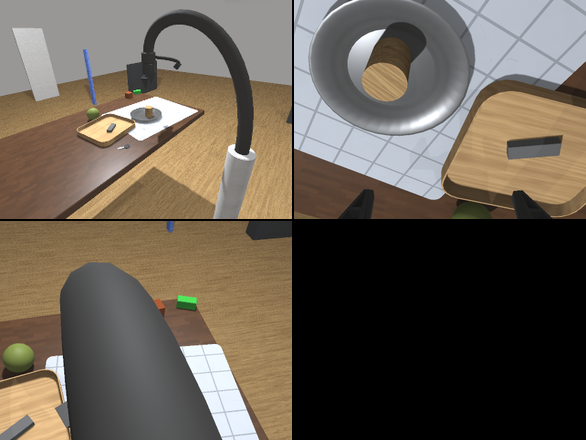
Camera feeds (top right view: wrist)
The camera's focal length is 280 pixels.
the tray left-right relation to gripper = Right
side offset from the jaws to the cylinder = Left by 43 millimetres
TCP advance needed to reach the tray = 190 millimetres
